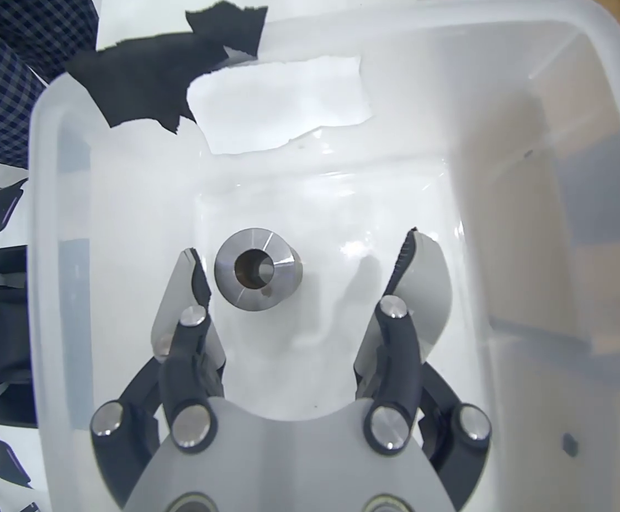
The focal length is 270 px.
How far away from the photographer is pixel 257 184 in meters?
0.17

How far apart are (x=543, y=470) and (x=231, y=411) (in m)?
0.16

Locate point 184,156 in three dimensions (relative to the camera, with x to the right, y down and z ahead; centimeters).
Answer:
(-6.6, -5.1, 13.0)

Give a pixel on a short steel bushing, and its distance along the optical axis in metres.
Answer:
[257, 272], 0.124 metres

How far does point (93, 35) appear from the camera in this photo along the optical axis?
0.44 m

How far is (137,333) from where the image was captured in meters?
0.15

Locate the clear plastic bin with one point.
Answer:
(610, 195)

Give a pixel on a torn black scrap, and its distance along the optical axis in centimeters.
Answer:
(163, 73), 8.1 centimeters

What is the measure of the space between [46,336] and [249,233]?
0.255ft

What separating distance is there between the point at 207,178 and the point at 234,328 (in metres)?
0.10

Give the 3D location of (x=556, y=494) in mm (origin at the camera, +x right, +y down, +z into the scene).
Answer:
(113, 109, 109)

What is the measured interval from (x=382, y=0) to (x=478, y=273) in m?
0.20

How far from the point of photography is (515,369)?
0.14m

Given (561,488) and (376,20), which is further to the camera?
(561,488)

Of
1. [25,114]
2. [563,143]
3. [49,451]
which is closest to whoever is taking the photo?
[49,451]

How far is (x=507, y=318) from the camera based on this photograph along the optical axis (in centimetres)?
13.9

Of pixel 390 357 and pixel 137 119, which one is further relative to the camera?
pixel 137 119

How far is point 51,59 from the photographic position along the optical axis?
1.417 ft

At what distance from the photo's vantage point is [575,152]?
0.288 feet

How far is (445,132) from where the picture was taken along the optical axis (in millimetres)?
143
